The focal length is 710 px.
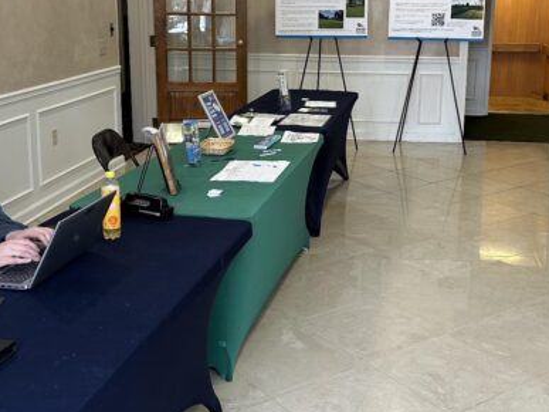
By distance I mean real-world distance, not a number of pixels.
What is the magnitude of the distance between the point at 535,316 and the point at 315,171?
1571 mm

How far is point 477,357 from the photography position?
3.17 metres

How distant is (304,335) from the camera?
3366 mm

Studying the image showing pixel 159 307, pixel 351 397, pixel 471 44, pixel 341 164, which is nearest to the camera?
pixel 159 307

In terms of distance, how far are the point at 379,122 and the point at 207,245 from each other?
5548mm

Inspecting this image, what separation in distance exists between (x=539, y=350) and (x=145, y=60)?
5.32 m

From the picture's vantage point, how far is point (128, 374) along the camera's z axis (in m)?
1.71

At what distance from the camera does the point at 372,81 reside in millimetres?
7518

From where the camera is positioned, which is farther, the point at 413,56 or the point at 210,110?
the point at 413,56

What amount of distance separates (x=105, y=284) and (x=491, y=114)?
798 centimetres

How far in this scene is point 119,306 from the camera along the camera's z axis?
6.19 feet

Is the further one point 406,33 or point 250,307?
point 406,33

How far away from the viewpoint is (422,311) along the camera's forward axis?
3607 millimetres

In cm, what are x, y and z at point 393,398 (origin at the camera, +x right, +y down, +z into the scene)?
(47, 75, 286)

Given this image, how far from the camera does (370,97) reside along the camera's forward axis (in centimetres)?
756

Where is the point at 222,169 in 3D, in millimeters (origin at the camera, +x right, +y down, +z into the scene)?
(-243, -172, 3346)

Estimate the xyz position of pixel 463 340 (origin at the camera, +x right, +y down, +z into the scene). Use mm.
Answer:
(873, 614, 3320)

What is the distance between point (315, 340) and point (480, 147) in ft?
15.3

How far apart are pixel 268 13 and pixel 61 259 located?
5.84 meters

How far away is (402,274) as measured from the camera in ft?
13.3

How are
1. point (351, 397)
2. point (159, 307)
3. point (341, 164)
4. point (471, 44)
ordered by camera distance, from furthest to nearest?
point (471, 44), point (341, 164), point (351, 397), point (159, 307)

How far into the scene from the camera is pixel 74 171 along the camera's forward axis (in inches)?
225

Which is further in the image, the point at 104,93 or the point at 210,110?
the point at 104,93
